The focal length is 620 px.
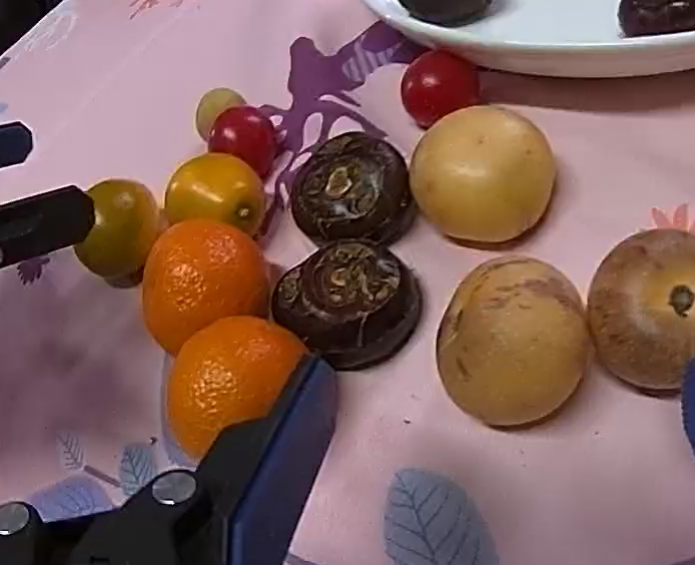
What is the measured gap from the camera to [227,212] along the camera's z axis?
210 millimetres

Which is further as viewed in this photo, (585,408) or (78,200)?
(78,200)

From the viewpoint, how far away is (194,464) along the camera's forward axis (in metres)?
0.185

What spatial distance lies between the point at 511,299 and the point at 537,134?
7.1 cm

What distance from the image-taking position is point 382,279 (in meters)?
0.179

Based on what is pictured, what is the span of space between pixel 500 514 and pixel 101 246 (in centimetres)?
17.5

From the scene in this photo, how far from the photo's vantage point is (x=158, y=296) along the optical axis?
18.6cm

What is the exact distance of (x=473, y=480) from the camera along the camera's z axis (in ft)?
0.500

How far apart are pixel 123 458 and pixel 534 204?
0.532ft

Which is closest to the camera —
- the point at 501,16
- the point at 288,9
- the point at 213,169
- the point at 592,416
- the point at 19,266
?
the point at 592,416

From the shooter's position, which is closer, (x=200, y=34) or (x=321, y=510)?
(x=321, y=510)

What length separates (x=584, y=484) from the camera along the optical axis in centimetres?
14.0

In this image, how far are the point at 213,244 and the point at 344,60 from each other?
5.61 inches

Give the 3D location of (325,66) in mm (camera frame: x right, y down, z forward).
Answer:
(-13, -98, 273)

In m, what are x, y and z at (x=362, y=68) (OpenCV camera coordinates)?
(0.004, -0.100, 0.279)

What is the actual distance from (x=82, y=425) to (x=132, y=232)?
0.077m

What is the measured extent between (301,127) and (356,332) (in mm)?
119

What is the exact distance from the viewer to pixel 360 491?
16.3cm

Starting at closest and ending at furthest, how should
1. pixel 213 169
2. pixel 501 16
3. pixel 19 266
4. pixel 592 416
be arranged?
pixel 592 416
pixel 213 169
pixel 501 16
pixel 19 266

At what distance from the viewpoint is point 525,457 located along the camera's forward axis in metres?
0.150

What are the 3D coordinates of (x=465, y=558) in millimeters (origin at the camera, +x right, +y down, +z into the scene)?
(25, 70, 142)

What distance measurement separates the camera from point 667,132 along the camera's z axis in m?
0.191
